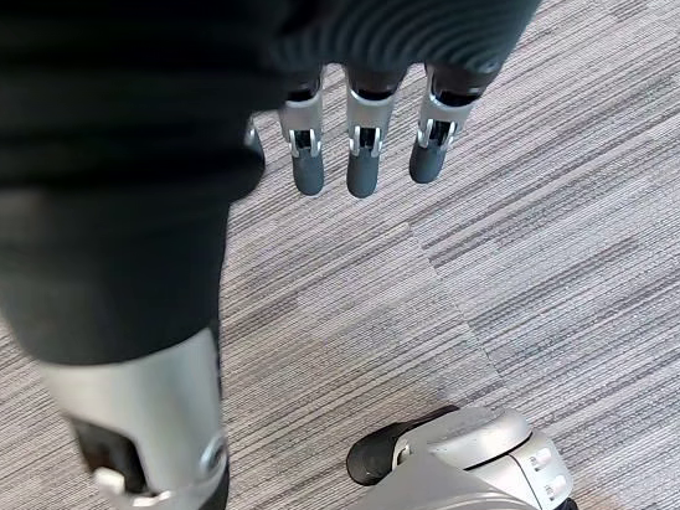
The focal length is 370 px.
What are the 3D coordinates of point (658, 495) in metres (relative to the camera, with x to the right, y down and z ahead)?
(0.434, 0.328, 0.484)

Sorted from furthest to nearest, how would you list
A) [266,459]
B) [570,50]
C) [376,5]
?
[570,50] → [266,459] → [376,5]

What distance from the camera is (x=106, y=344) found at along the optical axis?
0.261 feet

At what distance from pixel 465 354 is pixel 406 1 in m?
0.558

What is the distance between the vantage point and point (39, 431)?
60.4 centimetres

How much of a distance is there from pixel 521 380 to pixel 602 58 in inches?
22.81

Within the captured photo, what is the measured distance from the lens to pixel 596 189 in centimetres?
61.5

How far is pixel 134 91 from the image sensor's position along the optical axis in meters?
0.051

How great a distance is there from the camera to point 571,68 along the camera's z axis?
685 mm

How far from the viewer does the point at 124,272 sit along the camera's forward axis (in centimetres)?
6.3

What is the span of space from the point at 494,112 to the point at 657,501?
635 mm

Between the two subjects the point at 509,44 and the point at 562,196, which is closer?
the point at 509,44

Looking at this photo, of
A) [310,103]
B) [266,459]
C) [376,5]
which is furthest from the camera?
[266,459]

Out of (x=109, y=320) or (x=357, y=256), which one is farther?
(x=357, y=256)

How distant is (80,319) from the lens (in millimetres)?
74

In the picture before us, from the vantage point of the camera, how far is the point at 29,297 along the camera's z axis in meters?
0.070

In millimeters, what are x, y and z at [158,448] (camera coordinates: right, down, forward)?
(-50, 53, 99)

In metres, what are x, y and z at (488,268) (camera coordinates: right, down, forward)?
(0.238, 0.023, 0.605)

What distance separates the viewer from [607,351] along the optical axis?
1.792ft

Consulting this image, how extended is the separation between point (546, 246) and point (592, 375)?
0.204 metres

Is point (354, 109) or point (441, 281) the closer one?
point (354, 109)

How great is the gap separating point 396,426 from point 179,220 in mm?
526

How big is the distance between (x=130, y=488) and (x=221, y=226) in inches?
3.48
